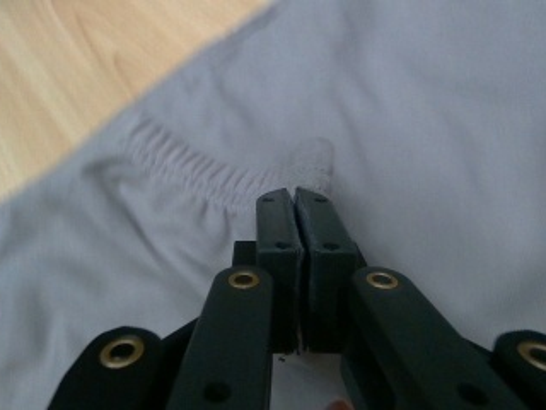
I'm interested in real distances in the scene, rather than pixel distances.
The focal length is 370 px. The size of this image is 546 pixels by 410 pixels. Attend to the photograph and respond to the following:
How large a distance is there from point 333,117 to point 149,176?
3.52 inches

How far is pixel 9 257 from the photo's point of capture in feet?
0.507

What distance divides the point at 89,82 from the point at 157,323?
0.139 meters

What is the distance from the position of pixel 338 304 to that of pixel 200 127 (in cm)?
12.3

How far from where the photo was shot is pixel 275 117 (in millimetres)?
178

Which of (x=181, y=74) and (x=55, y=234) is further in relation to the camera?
(x=181, y=74)

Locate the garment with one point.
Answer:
[420,128]

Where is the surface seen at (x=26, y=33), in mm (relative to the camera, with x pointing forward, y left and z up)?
(217, 150, 105)

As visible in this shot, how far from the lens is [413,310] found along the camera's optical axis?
65 millimetres

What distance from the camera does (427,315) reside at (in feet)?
0.208

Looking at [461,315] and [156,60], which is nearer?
[461,315]

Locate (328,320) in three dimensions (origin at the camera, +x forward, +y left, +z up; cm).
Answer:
(8.1, -1.2, -2.5)

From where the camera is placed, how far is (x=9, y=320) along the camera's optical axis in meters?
0.136

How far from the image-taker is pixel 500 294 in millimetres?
124

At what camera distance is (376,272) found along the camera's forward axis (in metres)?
0.076

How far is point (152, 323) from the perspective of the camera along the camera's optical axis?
128 millimetres

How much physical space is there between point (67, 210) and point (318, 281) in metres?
0.134

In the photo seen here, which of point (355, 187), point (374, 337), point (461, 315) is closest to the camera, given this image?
point (374, 337)
